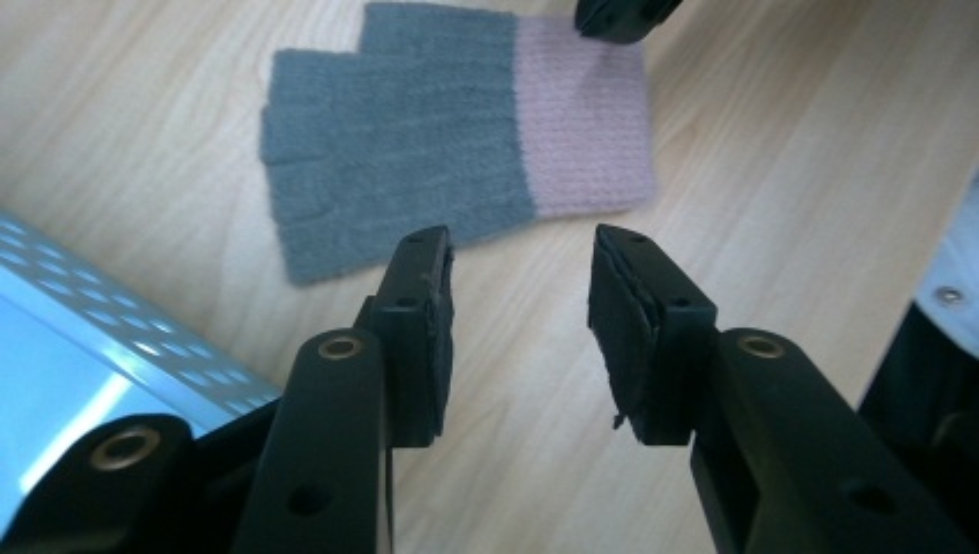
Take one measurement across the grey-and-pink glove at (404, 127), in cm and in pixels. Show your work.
Actual size ~ 16.4 cm
Opposite edges: (263, 161), (641, 72)
Size in pixels = sqrt((641 - 263)**2 + (161 - 72)**2) = 388 px
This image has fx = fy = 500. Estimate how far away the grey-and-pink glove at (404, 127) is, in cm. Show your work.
Depth = focal length * actual size / size in pixels = 500 * 16.4 / 388 = 21.1 cm
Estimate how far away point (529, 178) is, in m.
0.204
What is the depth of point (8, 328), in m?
0.178
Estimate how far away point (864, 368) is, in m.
0.213
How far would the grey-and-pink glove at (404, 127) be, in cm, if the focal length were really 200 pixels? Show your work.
Depth = focal length * actual size / size in pixels = 200 * 16.4 / 388 = 8.5 cm
